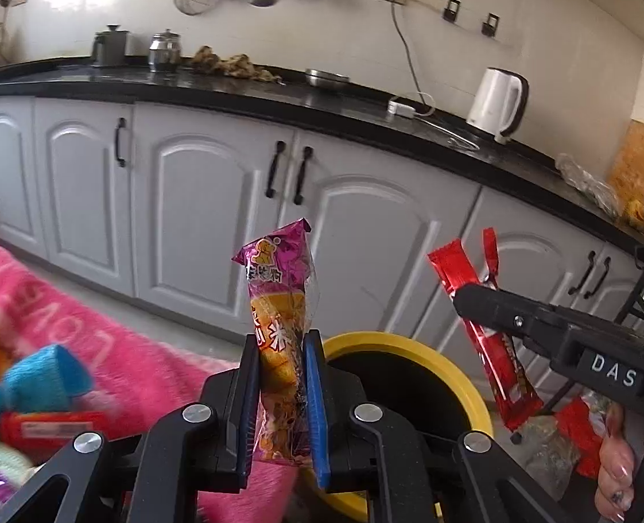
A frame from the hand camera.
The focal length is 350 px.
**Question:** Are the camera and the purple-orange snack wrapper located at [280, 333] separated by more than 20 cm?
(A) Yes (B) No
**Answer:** (B)

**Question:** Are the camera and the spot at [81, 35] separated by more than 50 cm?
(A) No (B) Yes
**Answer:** (B)

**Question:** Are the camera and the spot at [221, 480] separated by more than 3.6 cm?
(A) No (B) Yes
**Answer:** (B)

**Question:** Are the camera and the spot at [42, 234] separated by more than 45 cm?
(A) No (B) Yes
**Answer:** (B)

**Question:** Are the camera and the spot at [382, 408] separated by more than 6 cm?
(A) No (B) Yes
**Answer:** (B)

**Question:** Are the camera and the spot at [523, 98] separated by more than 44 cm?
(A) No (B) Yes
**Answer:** (B)

